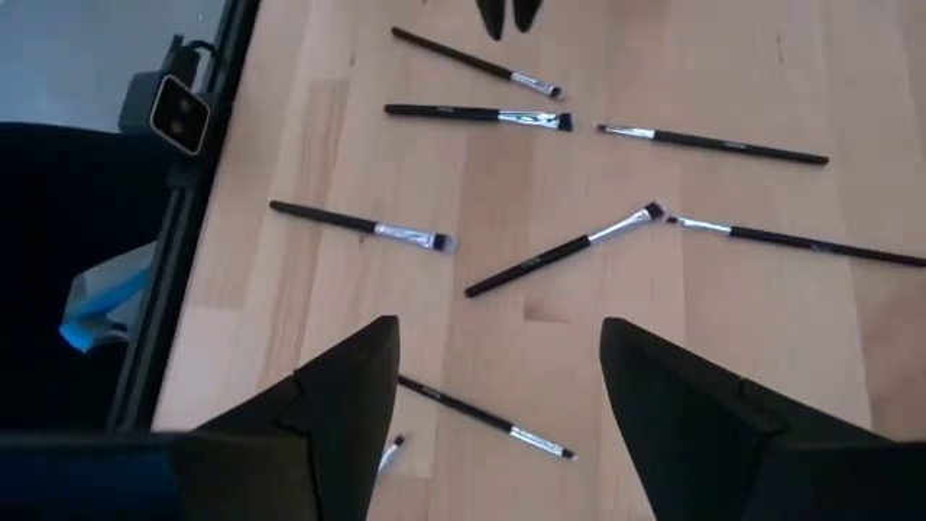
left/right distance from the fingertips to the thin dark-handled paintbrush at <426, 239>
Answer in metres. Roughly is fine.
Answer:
0.03 m left.
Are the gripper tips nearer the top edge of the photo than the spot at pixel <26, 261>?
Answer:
No.
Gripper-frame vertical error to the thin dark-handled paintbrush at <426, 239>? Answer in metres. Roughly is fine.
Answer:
0.04 m down.
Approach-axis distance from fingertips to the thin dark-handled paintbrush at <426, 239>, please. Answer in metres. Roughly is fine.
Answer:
0.20 m.
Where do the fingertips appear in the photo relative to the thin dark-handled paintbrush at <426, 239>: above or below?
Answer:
Below.
